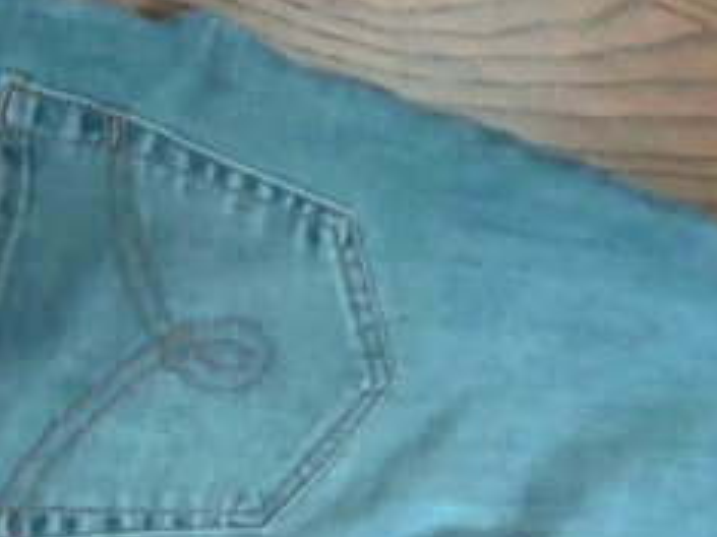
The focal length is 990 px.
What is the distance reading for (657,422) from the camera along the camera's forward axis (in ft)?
1.22

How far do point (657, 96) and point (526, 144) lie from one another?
0.06 m

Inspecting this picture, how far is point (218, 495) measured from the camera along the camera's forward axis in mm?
328

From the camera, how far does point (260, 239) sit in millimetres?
323

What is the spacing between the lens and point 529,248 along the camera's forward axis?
1.149ft

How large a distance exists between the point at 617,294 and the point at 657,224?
30 mm

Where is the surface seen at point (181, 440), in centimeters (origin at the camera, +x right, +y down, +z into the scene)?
(-5.5, 5.5, 32.2)

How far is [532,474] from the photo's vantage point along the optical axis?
35.6 centimetres

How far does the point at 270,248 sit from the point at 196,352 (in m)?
0.04

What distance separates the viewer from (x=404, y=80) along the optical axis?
0.34m

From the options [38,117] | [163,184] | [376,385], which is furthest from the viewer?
[376,385]

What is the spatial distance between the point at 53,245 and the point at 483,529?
6.81 inches

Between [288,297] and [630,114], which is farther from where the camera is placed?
[630,114]

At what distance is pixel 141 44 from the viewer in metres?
0.29

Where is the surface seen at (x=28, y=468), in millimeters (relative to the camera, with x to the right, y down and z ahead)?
(-98, 60, 309)

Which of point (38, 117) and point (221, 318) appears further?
point (221, 318)

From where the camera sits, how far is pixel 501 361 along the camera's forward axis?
1.158 feet

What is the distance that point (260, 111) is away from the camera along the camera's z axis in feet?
1.03

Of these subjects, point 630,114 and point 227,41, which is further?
point 630,114

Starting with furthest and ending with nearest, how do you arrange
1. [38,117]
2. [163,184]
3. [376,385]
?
[376,385]
[163,184]
[38,117]

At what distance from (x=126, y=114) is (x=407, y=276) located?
0.10m

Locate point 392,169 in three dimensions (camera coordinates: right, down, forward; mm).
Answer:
(12, -32, 331)

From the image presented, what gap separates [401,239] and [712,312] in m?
0.13
